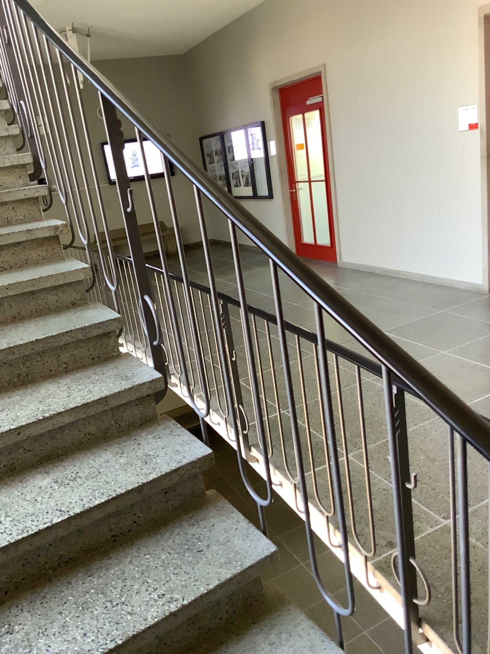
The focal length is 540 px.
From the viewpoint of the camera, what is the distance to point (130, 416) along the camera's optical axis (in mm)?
1795

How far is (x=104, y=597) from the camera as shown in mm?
1310

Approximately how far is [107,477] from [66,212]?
1372mm

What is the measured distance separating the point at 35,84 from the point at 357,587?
2518 mm

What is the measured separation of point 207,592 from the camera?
131cm

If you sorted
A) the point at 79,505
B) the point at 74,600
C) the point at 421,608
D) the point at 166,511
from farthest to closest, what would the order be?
the point at 421,608 > the point at 166,511 > the point at 79,505 > the point at 74,600

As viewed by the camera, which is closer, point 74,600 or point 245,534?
point 74,600

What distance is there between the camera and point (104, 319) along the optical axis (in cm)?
199

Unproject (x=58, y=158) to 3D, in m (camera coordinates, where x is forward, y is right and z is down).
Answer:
(2.35, -0.80, -0.70)

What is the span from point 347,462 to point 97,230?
1296 mm

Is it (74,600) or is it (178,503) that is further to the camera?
(178,503)

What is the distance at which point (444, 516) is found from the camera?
1569mm

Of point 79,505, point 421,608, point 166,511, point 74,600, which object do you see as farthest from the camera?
point 421,608

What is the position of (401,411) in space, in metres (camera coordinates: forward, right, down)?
(1.64, 0.48, 0.28)

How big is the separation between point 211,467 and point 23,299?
1.05 m

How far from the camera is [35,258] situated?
238cm

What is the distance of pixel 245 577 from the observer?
140 cm

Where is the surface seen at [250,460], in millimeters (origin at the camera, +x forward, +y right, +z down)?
(3104, 36, 802)

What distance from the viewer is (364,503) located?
2002 millimetres

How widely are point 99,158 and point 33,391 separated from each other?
82cm

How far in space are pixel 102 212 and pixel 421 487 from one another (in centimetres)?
142

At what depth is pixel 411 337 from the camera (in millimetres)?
4312

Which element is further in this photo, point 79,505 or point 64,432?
point 64,432
